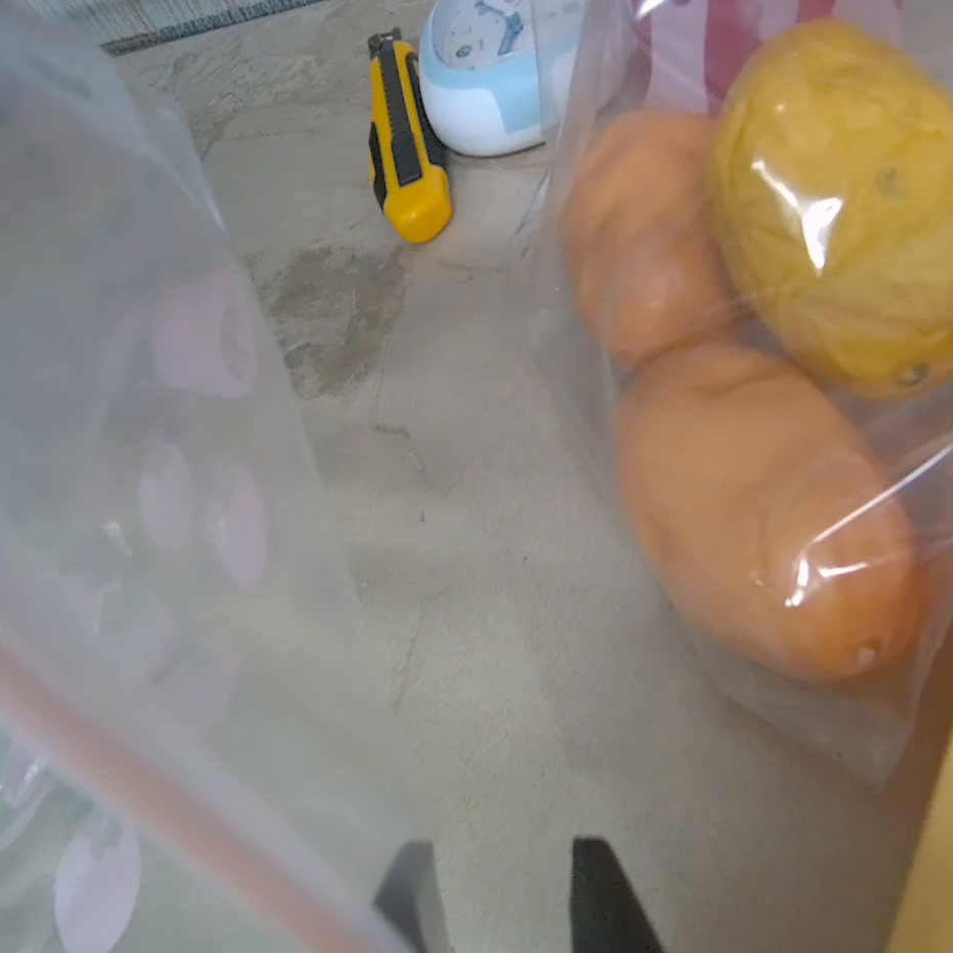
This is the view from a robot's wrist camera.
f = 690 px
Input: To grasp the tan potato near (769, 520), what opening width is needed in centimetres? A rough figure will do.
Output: 5 cm.
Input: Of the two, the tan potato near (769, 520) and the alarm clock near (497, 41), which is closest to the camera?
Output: The tan potato.
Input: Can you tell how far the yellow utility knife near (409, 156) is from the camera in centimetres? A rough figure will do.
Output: 32 cm.
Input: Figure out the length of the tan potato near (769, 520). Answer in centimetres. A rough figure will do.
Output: 9 cm.
